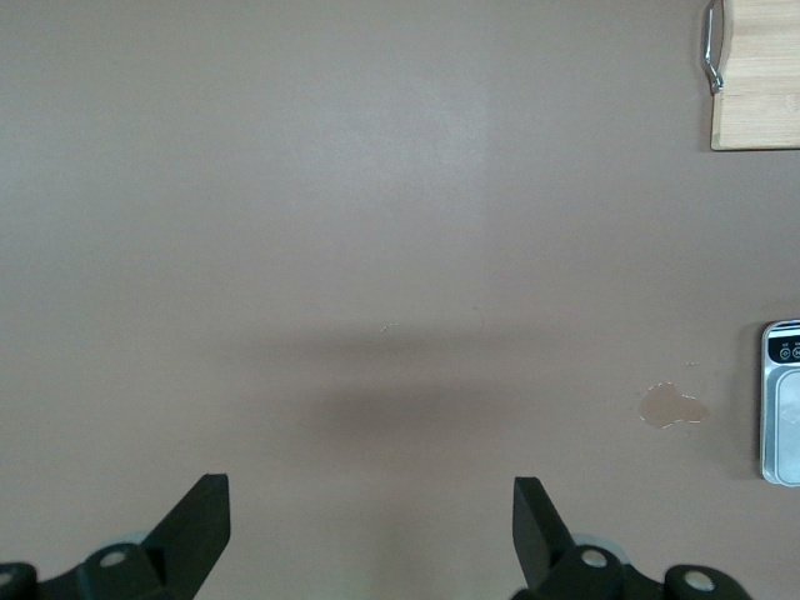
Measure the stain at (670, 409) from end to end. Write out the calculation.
Actual size ≈ 6.7 cm
Edge pixels: (645, 393), (688, 422)
Size in the image = √((688 − 645)² + (422 − 393)²) = 52 px
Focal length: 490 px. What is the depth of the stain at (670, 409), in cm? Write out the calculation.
Distance from the camera = focal length × actual size / size in the image = 490 × 6.7 / 52 = 63.1 cm
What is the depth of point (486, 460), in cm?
60.7
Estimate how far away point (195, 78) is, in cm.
53.8
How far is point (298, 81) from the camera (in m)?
0.538
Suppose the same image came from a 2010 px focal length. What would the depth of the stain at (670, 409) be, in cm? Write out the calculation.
Distance from the camera = focal length × actual size / size in the image = 2010 × 6.7 / 52 = 259.0 cm
